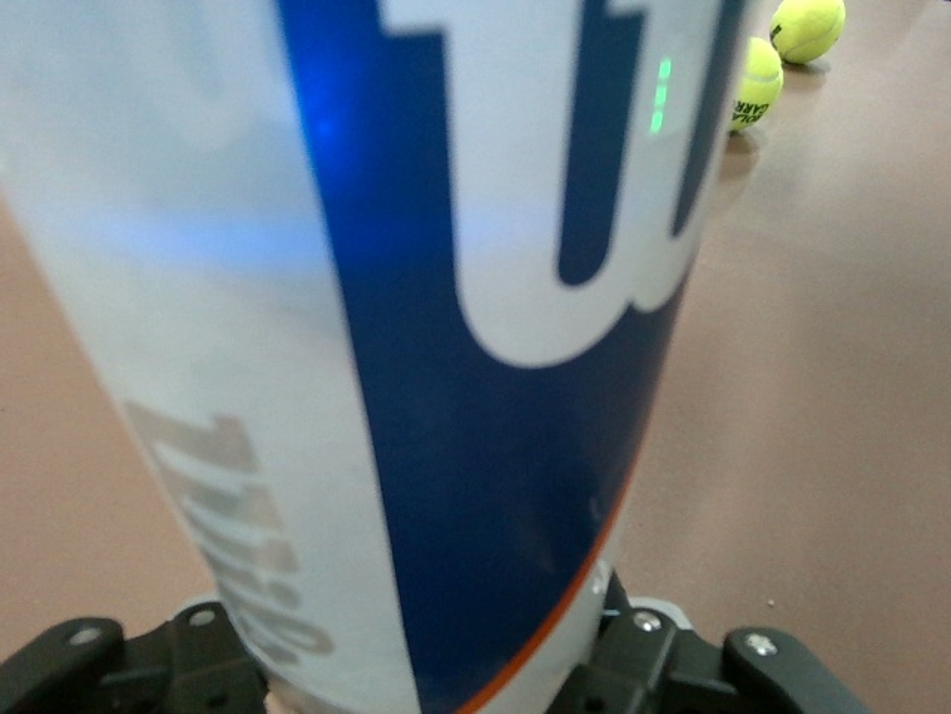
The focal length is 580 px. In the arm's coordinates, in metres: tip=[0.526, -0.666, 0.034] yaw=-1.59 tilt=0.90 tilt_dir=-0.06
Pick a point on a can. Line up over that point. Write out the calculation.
Can: at (446, 298)
Spot straight below the gripper: (444, 630)
Offset right in the picture: about 0.002 m
Offset up in the picture: about -0.026 m (measured parallel to the ground, though from here the point appears above the landing spot)
Picture right, in the arm's axes = (cos(yaw), sin(yaw)) = (cos(-1.59), sin(-1.59)) = (-0.019, -1.000)
Picture up, in the arm's axes = (-sin(yaw), cos(yaw)) = (1.000, -0.019)
Move = offset right * picture right + offset up * picture up = 0.002 * (-0.019, -1.000) + (-0.026) * (1.000, -0.019) = (-0.026, -0.002) m
New position = tip + move = (0.526, -0.666) + (-0.026, -0.002) = (0.500, -0.668) m
Distance to move = sqrt((-0.026)^2 + (-0.002)^2) = 0.026 m
Lined up already (within 0.02 m)? 0.026 >= 0.02, so no
